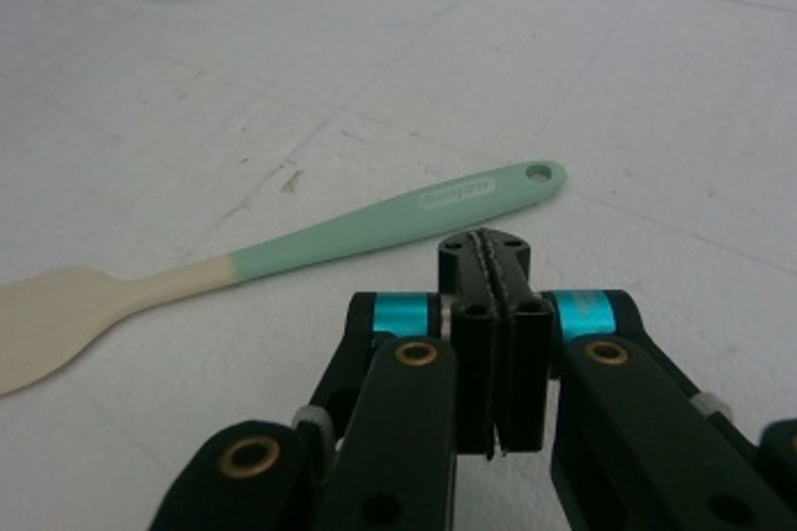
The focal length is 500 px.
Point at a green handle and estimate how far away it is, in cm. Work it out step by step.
Location: (455, 203)
Edges: (235, 267), (564, 173)
Apparent size = sqrt((564 - 235)^2 + (267 - 173)^2) = 342 px
Real size: about 10.5 cm
Distance from the camera = focal length * real size / apparent size = 500 * 10.5 / 342 = 15.4 cm
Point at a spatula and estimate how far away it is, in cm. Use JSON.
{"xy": [17, 329], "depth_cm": 14.7}
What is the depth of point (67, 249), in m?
0.166
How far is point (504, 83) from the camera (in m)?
0.191
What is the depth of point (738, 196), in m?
0.147
